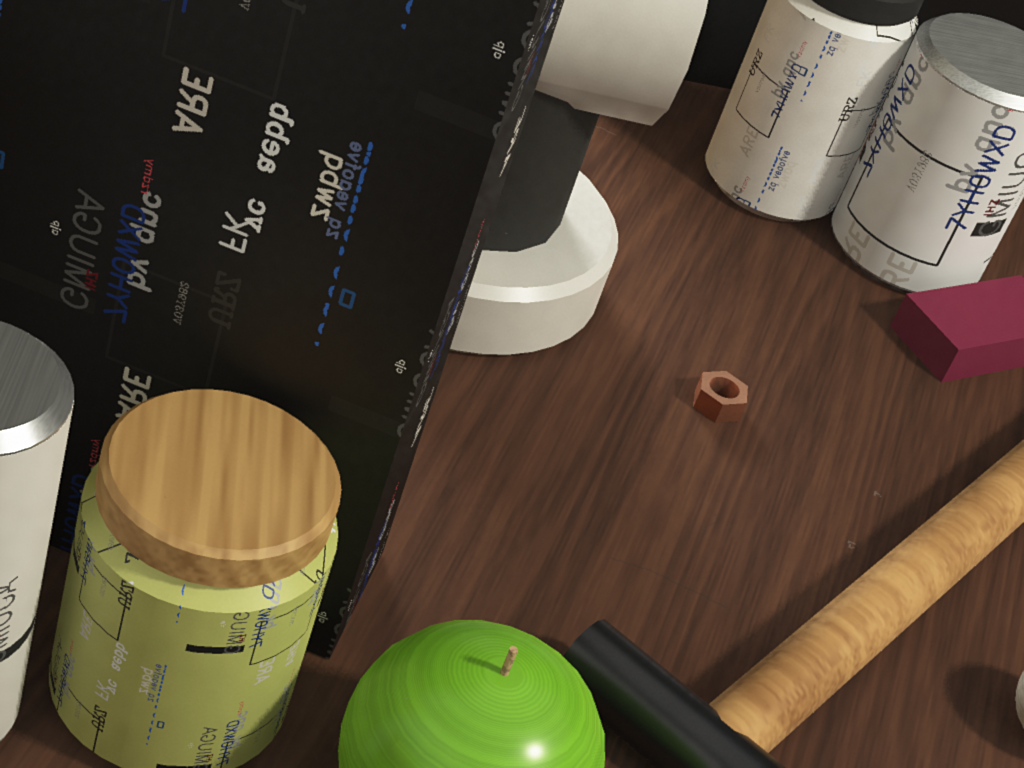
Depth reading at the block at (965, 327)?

Roughly 87.2 cm.

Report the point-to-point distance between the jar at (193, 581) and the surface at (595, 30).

About 27.3 cm, straight-line.

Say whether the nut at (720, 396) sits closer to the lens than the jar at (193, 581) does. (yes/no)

No.

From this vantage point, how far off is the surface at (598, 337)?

Estimated at 82.7 cm.

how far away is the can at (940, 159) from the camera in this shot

It's roughly 86.8 cm from the lens.

